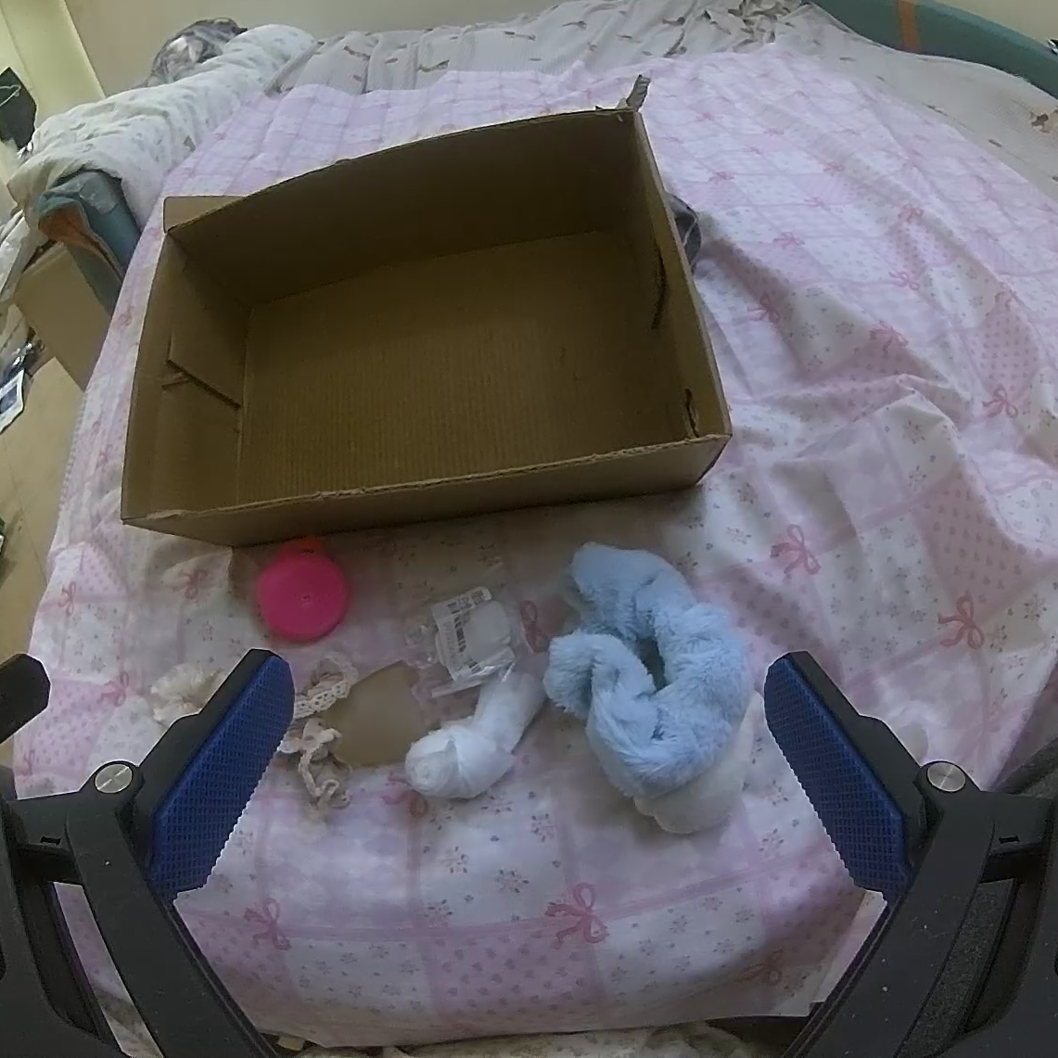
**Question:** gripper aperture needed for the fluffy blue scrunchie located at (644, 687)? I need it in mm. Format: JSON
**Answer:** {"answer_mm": 65}

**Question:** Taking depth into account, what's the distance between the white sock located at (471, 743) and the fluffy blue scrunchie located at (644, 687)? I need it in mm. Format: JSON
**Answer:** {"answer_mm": 72}

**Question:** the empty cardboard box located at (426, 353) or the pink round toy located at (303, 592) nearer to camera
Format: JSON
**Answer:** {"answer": "pink round toy"}

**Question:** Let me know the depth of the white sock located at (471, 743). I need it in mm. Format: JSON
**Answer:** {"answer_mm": 206}

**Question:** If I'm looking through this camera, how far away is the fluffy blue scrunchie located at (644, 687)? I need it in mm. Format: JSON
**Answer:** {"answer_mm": 185}

